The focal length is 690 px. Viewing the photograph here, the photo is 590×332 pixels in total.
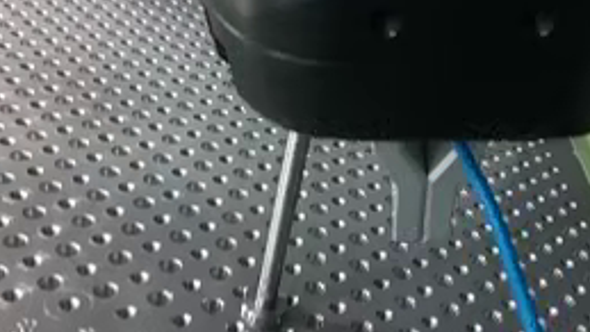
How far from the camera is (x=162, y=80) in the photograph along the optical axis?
43.3 cm

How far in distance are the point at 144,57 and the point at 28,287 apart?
0.722 ft

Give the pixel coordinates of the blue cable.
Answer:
[518, 280]

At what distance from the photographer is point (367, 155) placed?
0.40 m

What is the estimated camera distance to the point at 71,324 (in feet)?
0.83

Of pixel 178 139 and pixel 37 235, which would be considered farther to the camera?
pixel 178 139

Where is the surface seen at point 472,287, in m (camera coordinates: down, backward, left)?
(0.056, -0.310, -0.081)

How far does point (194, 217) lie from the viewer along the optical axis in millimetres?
320

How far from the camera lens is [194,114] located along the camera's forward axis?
1.321ft

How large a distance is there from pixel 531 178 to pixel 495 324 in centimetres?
14.7

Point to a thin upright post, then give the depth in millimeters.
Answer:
[279,226], 248 millimeters

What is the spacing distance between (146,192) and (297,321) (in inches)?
4.05

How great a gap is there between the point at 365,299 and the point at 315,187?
8.6cm

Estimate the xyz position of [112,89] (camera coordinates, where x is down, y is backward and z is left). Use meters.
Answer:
(-0.043, -0.412, 0.103)

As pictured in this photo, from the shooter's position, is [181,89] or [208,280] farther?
[181,89]

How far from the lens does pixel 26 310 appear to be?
0.26 m

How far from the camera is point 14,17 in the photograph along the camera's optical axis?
472mm

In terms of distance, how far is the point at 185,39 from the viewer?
1.611ft

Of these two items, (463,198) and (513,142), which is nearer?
(463,198)
